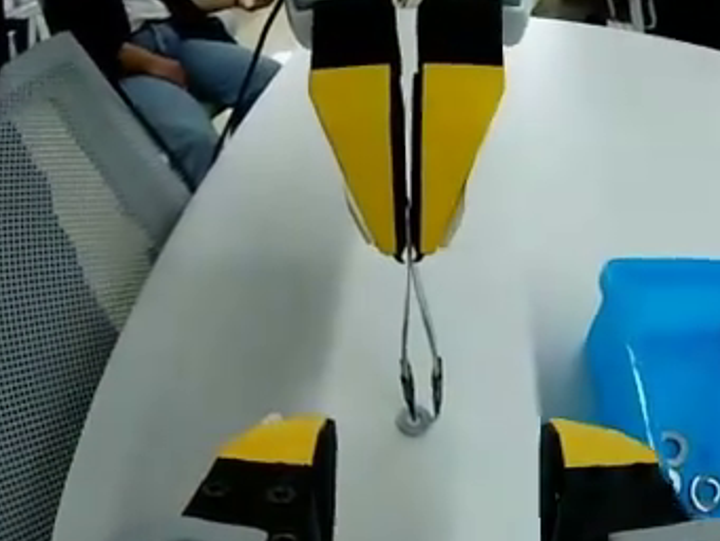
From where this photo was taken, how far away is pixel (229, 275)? about 264 millimeters
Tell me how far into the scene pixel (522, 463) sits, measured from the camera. about 174 millimeters
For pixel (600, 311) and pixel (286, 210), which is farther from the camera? pixel (286, 210)
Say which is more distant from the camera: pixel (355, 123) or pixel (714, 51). pixel (714, 51)
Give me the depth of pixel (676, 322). about 193 millimeters
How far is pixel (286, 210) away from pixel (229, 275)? about 64 millimeters
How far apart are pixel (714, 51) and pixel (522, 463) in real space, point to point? about 792 millimeters
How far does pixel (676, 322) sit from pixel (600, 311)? about 58 millimeters
